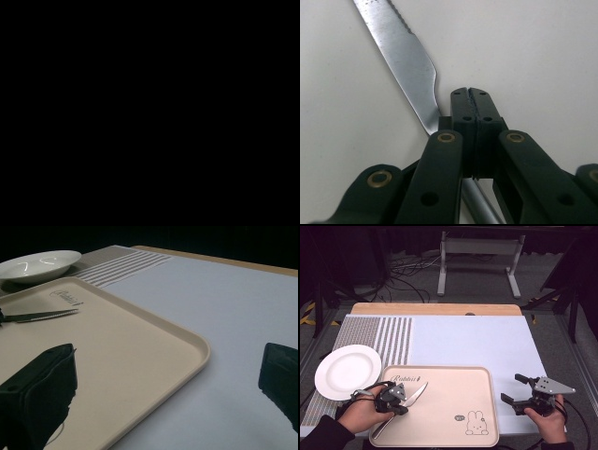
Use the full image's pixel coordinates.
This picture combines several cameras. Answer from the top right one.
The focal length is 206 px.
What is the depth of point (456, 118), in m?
0.080
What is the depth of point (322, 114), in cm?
10.2
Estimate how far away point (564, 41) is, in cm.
12.0
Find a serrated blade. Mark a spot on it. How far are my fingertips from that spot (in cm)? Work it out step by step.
Where the fingertips would meet: pixel (472, 117), depth ≈ 11.2 cm
Serrated blade: pixel (406, 61), depth ≈ 10.9 cm
Ahead = object depth - fingertip depth = 10.9 - 11.2 = -0.3 cm
Right of the fingertips ≈ -3.5 cm
Down from the fingertips ≈ -2.9 cm
Distance = sqrt(ahead^2 + right^2 + down^2) = sqrt((-0.3)^2 + (-3.5)^2 + (-2.9)^2) = 4.6 cm
